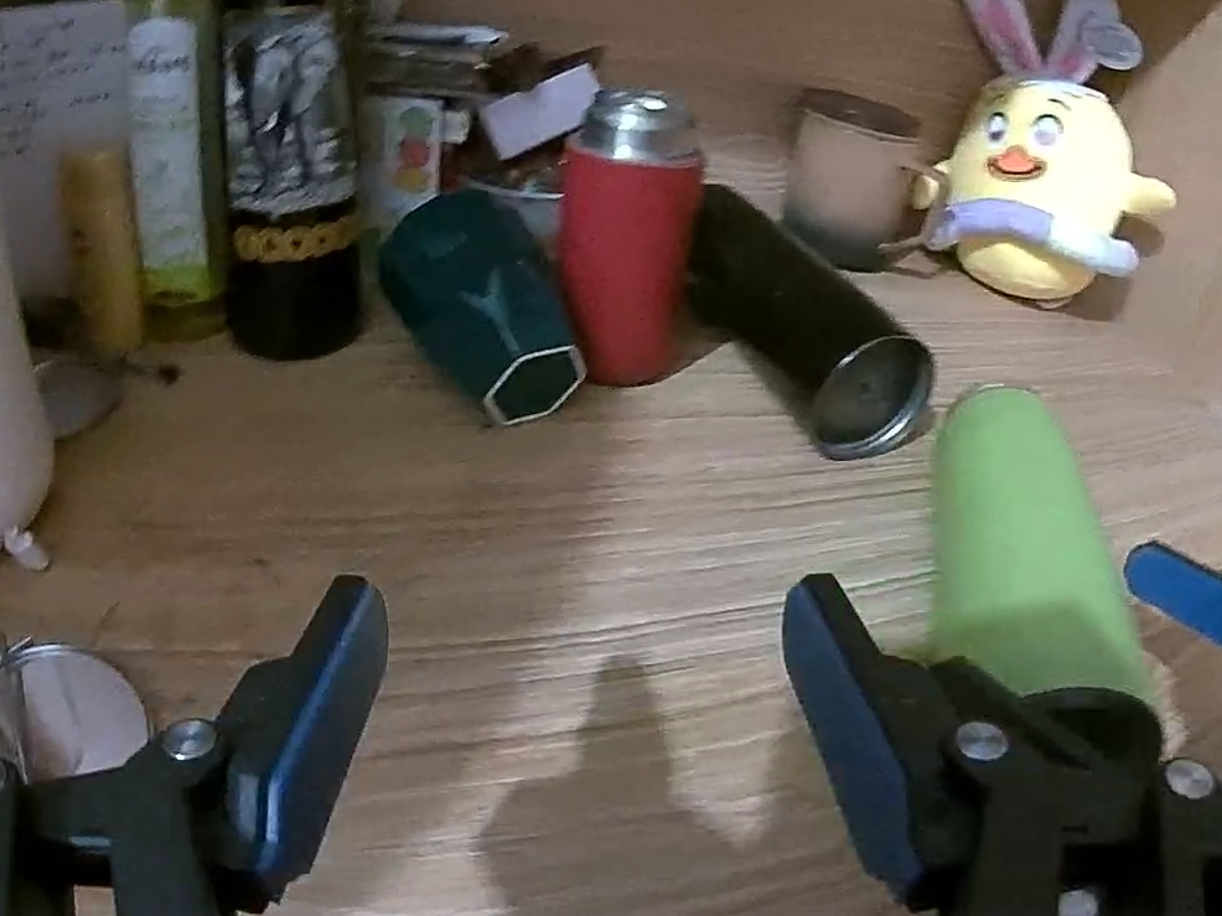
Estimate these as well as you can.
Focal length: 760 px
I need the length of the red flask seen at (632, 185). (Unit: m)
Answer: The length of the red flask seen at (632, 185) is about 0.131 meters.
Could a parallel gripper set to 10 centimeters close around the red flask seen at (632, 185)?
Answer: Yes.
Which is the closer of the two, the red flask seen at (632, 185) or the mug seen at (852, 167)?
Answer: Comparing the red flask seen at (632, 185) with the mug seen at (852, 167), the nearer to the camera is the red flask.
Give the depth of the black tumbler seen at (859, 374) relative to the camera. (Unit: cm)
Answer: Measured from the camera, the black tumbler seen at (859, 374) is 30.6 centimeters away.
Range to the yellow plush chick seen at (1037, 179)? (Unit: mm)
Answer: The camera sees the yellow plush chick seen at (1037, 179) at a depth of 458 millimeters.
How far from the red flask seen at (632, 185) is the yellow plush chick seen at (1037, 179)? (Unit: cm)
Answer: The yellow plush chick seen at (1037, 179) and the red flask seen at (632, 185) are 34.9 centimeters apart.
